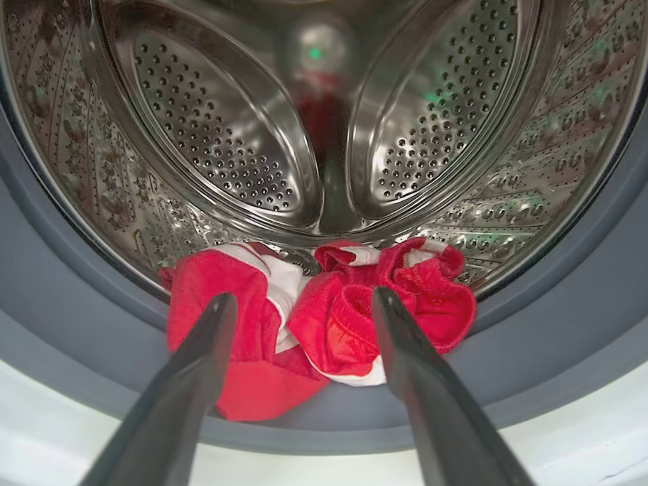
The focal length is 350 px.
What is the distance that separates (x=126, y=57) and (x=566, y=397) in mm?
423

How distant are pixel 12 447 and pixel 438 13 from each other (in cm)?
46.9

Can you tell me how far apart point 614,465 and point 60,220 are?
316 mm

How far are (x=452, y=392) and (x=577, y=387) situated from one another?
0.405 feet

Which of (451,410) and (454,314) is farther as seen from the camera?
(454,314)

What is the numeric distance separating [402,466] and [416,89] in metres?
0.357

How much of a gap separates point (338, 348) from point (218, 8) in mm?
335

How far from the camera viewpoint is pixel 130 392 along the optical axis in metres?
0.159

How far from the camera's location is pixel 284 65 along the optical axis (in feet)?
1.209

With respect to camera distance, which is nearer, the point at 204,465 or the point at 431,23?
the point at 204,465

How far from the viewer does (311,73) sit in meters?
0.373

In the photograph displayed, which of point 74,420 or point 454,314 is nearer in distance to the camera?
point 74,420

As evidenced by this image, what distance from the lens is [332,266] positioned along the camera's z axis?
0.281 metres

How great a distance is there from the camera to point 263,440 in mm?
183

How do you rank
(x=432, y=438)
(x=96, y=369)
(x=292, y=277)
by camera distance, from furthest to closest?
(x=292, y=277) → (x=96, y=369) → (x=432, y=438)

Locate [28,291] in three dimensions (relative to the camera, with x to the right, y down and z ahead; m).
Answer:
(-0.123, 0.020, 0.137)

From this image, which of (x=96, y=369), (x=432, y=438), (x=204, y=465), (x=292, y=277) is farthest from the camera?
(x=292, y=277)

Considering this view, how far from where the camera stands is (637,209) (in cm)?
14.5

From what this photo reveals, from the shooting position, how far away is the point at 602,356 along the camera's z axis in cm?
14.7

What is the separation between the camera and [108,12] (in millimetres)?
294

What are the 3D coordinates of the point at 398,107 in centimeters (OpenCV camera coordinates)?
(8.5, -15.5, 39.6)

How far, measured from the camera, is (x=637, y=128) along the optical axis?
0.477ft

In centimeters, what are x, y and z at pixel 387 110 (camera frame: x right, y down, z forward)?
(7.3, -15.2, 39.7)
